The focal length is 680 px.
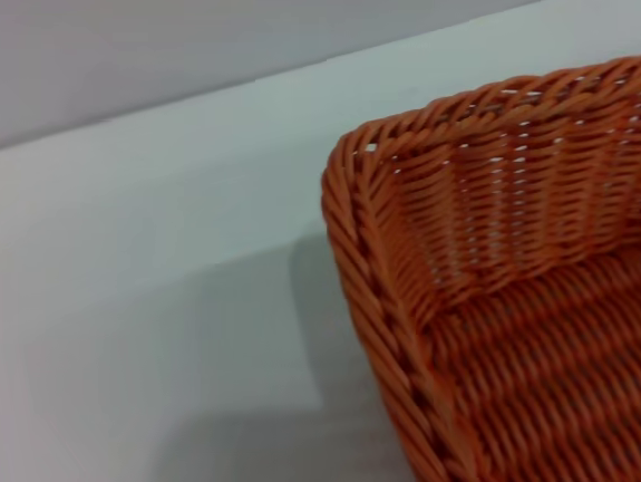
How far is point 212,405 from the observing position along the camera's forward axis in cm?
32.2

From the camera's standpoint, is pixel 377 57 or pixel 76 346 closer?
pixel 76 346

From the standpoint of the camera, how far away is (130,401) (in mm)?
325

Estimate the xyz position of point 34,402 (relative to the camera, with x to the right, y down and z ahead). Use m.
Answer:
(-0.137, 0.077, 0.327)

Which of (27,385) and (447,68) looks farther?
(447,68)

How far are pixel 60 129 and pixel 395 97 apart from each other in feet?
0.69

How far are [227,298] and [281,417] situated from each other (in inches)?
2.81

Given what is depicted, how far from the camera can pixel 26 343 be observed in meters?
0.34

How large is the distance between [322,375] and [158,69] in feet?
0.69

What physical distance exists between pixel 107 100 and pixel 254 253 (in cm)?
13.9

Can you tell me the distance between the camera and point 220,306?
1.158 feet

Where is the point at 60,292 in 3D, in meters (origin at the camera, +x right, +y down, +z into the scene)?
(-0.137, 0.028, 0.361)

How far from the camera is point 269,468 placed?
30.5cm

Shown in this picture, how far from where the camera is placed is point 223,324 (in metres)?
0.35

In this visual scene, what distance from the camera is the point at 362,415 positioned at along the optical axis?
318 millimetres

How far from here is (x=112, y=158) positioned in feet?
1.36

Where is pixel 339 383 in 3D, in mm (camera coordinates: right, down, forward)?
(9, 69, 327)

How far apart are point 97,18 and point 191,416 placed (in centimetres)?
21.8

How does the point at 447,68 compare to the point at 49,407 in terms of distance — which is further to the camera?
the point at 447,68

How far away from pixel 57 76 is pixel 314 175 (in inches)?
6.18

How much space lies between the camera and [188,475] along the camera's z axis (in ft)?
1.00
